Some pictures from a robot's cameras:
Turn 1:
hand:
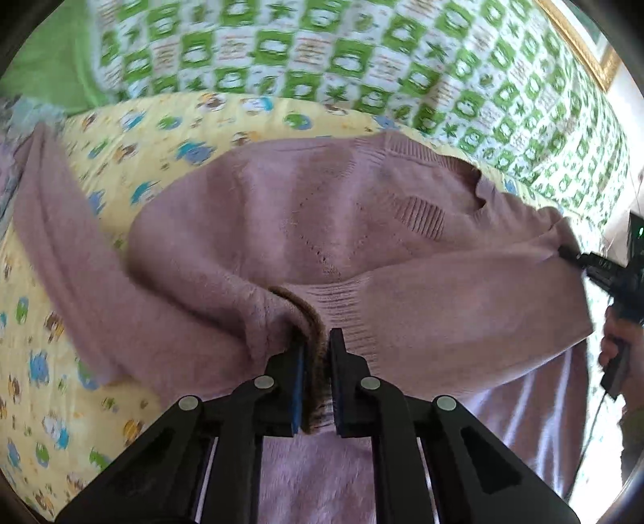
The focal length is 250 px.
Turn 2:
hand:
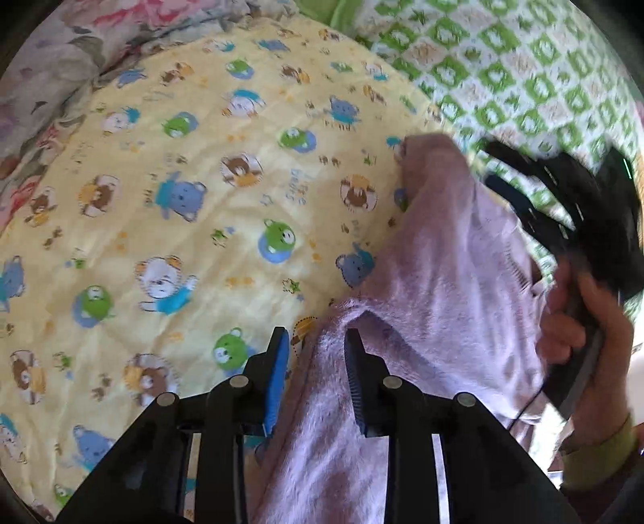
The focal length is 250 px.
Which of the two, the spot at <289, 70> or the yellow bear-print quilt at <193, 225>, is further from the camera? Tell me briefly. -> The spot at <289, 70> is further.
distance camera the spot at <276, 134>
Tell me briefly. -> 0.176 m.
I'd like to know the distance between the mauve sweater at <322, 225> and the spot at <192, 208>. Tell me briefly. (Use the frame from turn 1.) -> I get 0.089 m.
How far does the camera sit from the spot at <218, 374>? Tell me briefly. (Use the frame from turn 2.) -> Roughly 0.129 m from the viewpoint.
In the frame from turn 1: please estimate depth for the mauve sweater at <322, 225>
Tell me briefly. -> About 0.159 m.
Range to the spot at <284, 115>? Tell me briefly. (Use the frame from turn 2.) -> Maybe 0.180 m.
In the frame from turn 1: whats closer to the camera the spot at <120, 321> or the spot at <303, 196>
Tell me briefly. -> The spot at <120, 321> is closer to the camera.
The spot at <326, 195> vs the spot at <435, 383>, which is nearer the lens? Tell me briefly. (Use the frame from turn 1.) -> That's the spot at <435, 383>.
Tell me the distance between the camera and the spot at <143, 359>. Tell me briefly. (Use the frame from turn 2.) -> The camera is 0.109 m from the spot at <143, 359>.
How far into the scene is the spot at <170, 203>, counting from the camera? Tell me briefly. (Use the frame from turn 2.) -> The depth is 0.137 m.
